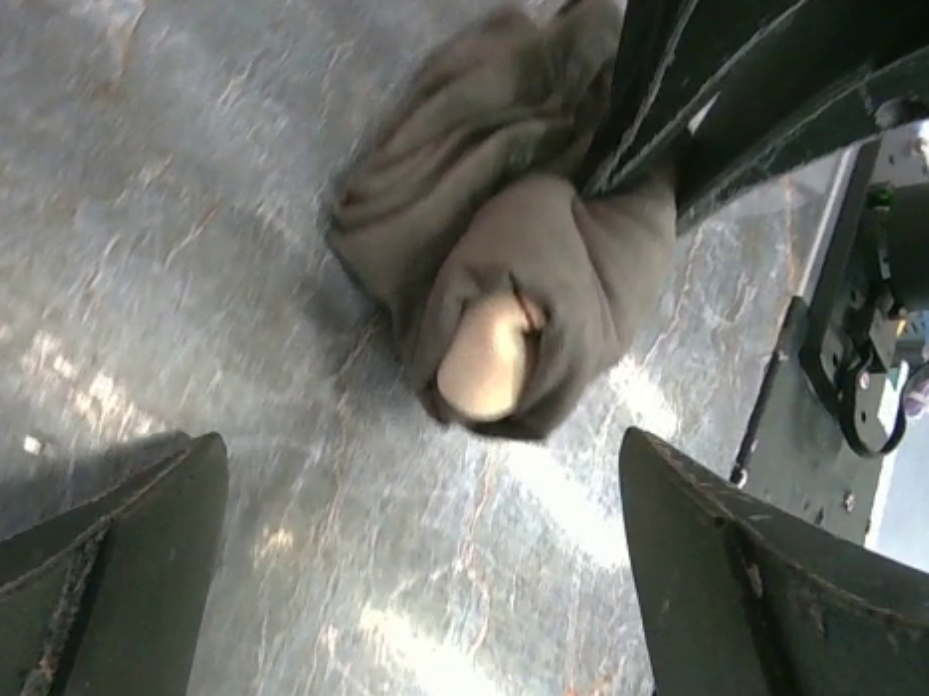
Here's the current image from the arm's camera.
Measured along the approach axis, the fingertips are short of the cloth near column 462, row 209 by 2.4 in.
Lining my fingers up with the cloth takes a sideways move of 0.4 in to the right.
